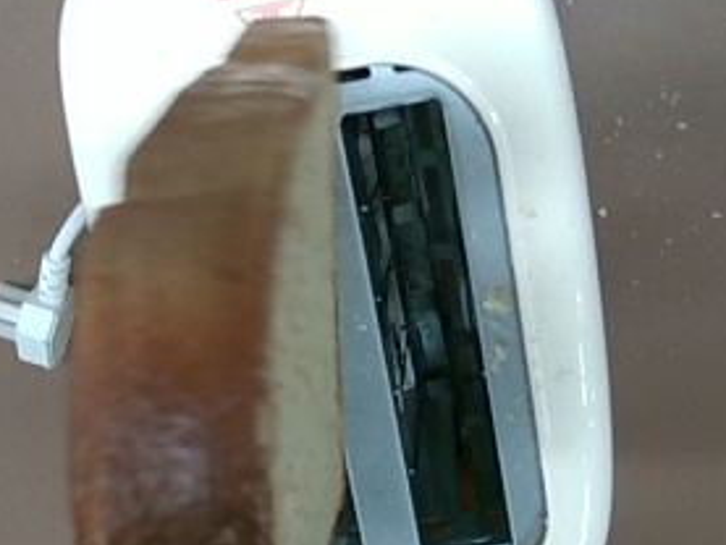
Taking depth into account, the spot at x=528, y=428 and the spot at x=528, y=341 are 2.6 centimeters apart.
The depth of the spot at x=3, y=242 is 43.2 centimeters.
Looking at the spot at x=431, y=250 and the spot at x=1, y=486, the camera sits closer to the spot at x=431, y=250.
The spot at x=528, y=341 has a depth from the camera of 26.1 centimeters.
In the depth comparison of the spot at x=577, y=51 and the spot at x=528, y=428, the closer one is the spot at x=528, y=428.
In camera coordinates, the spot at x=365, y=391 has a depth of 27.5 centimeters.
